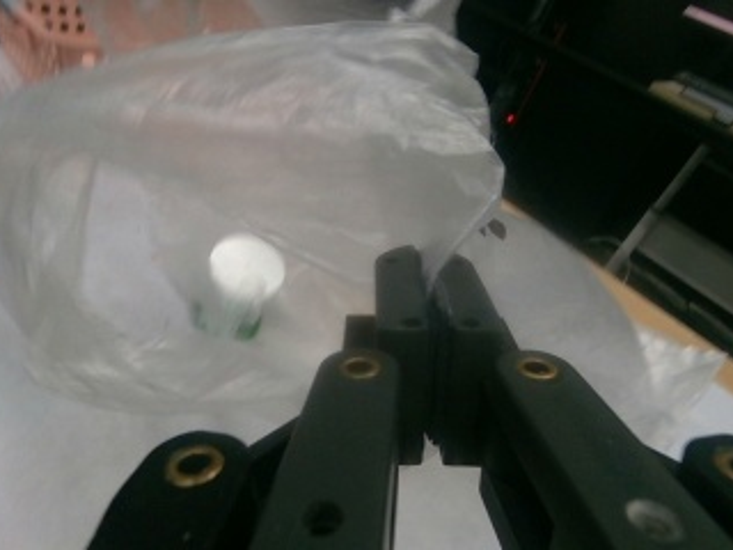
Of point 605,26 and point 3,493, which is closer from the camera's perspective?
point 3,493

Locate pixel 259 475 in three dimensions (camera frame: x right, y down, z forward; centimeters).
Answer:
(-1.3, 2.5, 6.2)

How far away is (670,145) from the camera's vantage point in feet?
4.881

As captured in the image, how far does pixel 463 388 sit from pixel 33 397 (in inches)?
9.36

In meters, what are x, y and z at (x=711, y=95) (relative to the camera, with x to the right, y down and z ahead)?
(0.831, -0.434, 1.169)

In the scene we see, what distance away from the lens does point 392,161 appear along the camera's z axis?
0.145m

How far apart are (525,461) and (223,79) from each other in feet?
0.470

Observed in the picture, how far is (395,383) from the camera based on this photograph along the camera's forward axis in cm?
6.9

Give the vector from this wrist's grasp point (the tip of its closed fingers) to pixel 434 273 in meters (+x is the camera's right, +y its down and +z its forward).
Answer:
(0.003, -0.007, -0.005)

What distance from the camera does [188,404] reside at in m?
0.246

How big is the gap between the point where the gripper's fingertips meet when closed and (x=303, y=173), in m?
0.070

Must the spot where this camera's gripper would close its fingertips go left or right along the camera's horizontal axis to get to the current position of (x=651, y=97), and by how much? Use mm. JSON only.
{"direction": "right", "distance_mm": 570}

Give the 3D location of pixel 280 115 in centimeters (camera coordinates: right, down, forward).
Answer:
(-2.6, -4.9, 15.3)

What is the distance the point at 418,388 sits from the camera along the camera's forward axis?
8.2 cm

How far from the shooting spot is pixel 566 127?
6.053 ft

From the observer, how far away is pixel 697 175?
1439 mm

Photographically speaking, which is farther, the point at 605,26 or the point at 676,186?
the point at 605,26

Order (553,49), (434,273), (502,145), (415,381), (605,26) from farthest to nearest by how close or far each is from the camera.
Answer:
(502,145) → (605,26) → (553,49) → (434,273) → (415,381)

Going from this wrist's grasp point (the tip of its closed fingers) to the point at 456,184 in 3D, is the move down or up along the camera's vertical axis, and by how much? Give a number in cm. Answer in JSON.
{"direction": "up", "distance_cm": 3.1}

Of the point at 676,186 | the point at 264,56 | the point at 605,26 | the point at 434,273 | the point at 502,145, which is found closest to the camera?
the point at 434,273

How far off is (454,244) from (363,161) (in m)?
0.042

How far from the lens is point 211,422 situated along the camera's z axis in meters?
0.256

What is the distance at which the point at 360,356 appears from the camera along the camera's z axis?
0.247 ft

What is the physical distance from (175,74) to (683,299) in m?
2.038

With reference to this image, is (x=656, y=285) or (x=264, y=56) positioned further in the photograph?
(x=656, y=285)

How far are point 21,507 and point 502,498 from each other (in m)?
0.216

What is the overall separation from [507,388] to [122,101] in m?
0.156
